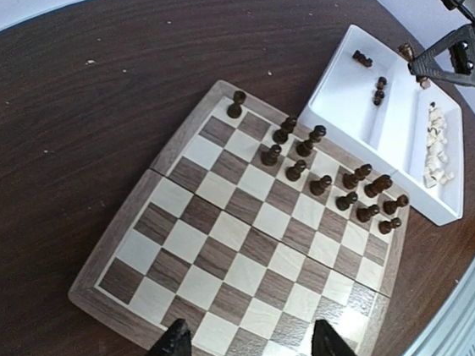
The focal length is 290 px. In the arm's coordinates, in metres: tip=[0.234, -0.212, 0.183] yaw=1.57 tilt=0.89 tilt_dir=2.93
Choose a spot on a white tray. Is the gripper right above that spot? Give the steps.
White tray: at (385, 134)
Where the gripper would land: (209, 319)
Gap right in the picture ≈ 0.250 m
Gap up in the picture ≈ 0.247 m
Picture right, in the arm's axes = (cos(yaw), sin(yaw)) = (cos(1.57), sin(1.57)) = (0.001, 1.000)
Picture up, in the arm's axes = (-sin(yaw), cos(yaw)) = (-1.000, 0.001)
Move = gap right * picture right + gap up * picture up = 0.250 * (0.001, 1.000) + 0.247 * (-1.000, 0.001) = (-0.247, 0.250) m
Goal = tip + move = (0.234, -0.212) + (-0.247, 0.250) = (-0.013, 0.038) m
Length of the move = sqrt((-0.247)^2 + 0.250^2) = 0.351 m
Lined up (within 0.02 m)? 0.351 >= 0.02, so no
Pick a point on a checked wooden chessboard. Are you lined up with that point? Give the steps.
Checked wooden chessboard: at (225, 245)
Where the gripper would land: (209, 319)
Gap right in the picture ≈ 0.012 m
Gap up in the picture ≈ 0.066 m
Picture right, in the arm's axes = (cos(yaw), sin(yaw)) = (cos(1.57), sin(1.57)) = (0.001, 1.000)
Picture up, in the arm's axes = (-sin(yaw), cos(yaw)) = (-1.000, 0.001)
Move = gap right * picture right + gap up * picture up = 0.012 * (0.001, 1.000) + 0.066 * (-1.000, 0.001) = (-0.066, 0.012) m
Goal = tip + move = (0.234, -0.212) + (-0.066, 0.012) = (0.168, -0.200) m
Length of the move = sqrt((-0.066)^2 + 0.012^2) = 0.067 m
Lined up (within 0.02 m)? 0.067 >= 0.02, so no
